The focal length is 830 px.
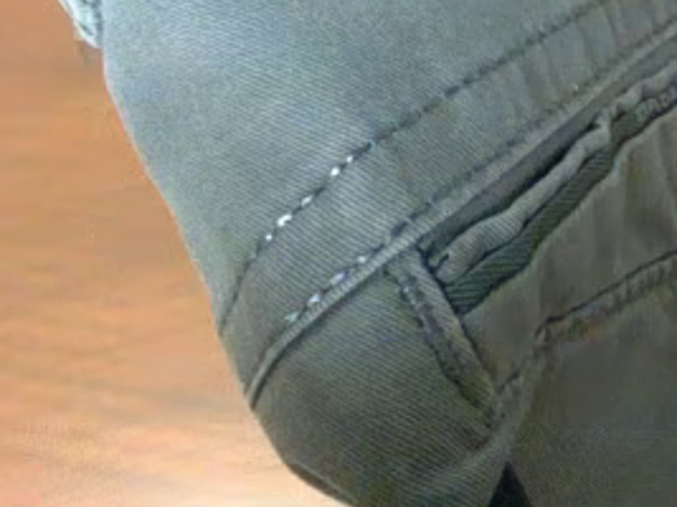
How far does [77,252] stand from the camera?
0.222m

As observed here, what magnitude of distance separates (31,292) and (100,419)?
0.038m

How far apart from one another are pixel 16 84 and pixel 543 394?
16.0 centimetres

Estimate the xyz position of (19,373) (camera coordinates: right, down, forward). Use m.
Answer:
(-0.080, 0.030, 0.221)

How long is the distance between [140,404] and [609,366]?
0.382ft

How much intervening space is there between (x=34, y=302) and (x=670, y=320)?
160 mm

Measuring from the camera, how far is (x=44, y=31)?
23.1 cm

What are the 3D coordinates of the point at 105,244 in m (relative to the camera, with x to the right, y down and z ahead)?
(-0.059, -0.002, 0.221)

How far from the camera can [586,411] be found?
0.621ft

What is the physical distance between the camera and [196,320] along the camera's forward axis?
8.47 inches

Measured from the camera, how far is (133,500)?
21.3 centimetres

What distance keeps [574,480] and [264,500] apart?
75 mm

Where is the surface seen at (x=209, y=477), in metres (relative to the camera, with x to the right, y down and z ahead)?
(-0.031, 0.055, 0.210)

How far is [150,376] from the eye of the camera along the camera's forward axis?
8.48 inches

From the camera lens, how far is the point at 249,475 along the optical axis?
208 mm

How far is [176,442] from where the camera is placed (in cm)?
21.2

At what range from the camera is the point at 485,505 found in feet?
0.281
